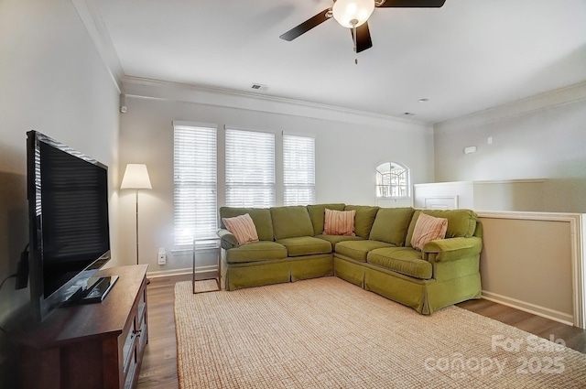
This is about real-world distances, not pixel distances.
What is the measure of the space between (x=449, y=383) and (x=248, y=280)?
2254 millimetres

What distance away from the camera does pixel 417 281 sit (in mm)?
2609

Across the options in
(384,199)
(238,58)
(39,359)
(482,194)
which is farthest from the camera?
(384,199)

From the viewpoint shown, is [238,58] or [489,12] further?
[238,58]

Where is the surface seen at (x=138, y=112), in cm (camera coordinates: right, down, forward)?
(-218, -117, 387)

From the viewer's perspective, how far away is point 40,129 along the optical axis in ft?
5.15

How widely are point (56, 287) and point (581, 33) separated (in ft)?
15.8

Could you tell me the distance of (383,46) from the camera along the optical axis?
305cm

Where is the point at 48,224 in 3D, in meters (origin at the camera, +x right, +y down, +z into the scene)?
(-1.08, 0.13, 1.21)

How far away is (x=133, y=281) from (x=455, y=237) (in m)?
3.00

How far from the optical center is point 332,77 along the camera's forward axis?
3893 mm

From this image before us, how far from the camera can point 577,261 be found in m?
2.35

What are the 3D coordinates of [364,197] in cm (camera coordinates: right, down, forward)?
(149, 6, 565)

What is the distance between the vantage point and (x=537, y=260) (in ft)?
8.55

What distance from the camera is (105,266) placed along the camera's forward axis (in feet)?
10.1

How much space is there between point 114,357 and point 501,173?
20.4 feet

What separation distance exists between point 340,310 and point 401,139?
459cm

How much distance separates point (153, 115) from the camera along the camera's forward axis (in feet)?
12.9

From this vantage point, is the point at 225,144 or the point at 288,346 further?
the point at 225,144

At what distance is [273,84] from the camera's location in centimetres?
414

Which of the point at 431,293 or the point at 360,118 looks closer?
the point at 431,293

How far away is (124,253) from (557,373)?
4428 mm

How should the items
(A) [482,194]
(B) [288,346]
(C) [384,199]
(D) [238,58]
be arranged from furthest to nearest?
(C) [384,199] → (A) [482,194] → (D) [238,58] → (B) [288,346]
